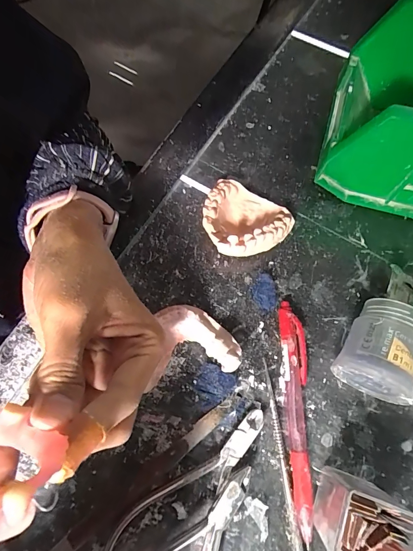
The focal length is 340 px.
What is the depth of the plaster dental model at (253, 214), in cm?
24.2
